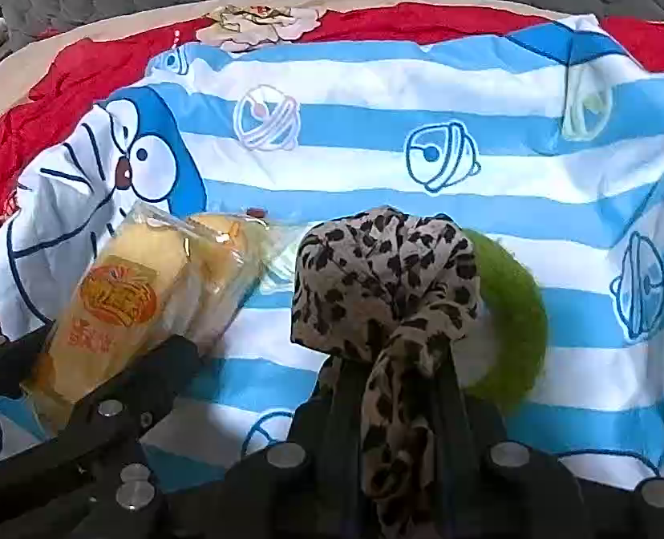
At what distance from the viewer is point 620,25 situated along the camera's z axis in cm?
27.7

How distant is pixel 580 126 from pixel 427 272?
116 mm

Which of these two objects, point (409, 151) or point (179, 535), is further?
point (409, 151)

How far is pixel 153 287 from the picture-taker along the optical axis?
0.520ft

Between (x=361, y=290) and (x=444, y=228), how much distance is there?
2.7 cm

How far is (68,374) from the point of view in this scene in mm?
145

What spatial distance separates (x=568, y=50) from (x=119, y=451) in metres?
0.220

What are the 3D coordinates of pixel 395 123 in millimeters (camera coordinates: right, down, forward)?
(28, -66, 217)

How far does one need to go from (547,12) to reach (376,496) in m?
0.392

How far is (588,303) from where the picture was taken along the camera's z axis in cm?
16.6

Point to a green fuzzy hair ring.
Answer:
(513, 315)

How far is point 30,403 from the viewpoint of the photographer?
0.143 m

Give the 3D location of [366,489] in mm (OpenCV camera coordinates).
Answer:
(6, 43, 89)

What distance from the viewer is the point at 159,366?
14.6 centimetres

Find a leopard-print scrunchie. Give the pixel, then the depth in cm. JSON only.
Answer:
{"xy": [389, 283], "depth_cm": 11.7}

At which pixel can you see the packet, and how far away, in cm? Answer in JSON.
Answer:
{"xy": [132, 307], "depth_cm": 15.5}

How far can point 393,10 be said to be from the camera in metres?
0.330

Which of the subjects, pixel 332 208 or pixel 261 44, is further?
pixel 261 44

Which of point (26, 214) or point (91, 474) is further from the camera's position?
point (26, 214)

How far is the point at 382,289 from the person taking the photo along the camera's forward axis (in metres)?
0.116
